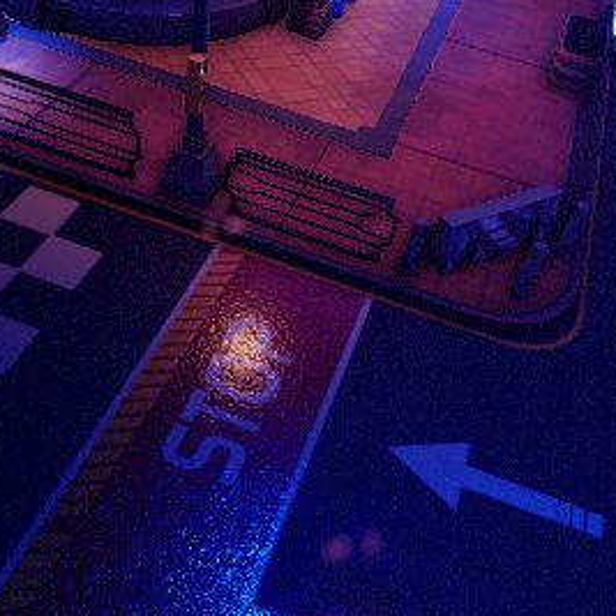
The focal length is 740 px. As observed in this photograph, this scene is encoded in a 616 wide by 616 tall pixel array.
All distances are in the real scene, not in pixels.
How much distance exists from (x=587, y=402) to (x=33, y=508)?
25.9 ft

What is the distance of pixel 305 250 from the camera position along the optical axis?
12.1m

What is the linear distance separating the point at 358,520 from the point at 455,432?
208 centimetres

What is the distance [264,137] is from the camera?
14.2 meters

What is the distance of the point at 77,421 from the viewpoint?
30.6ft

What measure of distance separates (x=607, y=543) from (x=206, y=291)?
21.7ft

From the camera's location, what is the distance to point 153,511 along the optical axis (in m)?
8.63

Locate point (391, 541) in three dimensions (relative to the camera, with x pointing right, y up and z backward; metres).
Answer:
(1.00, -2.89, -8.90)

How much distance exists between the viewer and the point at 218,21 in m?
16.1

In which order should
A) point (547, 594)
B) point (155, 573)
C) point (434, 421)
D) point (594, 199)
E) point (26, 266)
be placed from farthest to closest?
1. point (594, 199)
2. point (26, 266)
3. point (434, 421)
4. point (547, 594)
5. point (155, 573)

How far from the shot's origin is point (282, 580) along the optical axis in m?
8.31

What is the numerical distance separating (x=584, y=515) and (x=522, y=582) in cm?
145

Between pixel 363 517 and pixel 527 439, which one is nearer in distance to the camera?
pixel 363 517

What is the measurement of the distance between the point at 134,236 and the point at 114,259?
2.10ft

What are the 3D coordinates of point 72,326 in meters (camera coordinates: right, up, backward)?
(-3.38, -0.30, -10.42)

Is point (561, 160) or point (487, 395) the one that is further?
point (561, 160)

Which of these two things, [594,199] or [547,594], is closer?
[547,594]

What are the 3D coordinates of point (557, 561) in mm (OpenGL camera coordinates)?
(3087, -3192, -9103)

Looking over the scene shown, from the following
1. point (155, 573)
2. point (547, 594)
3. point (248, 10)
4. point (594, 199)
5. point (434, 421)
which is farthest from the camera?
point (248, 10)

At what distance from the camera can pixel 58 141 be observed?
42.8 ft

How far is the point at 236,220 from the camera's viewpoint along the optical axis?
12.4 meters

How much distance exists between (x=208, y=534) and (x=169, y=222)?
5678 mm

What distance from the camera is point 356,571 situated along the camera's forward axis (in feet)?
28.0
